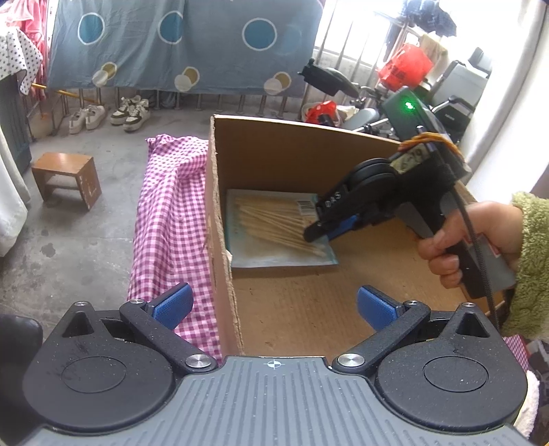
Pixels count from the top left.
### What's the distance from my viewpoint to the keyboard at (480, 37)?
Not visible.

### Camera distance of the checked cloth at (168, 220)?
Approximately 262 mm.

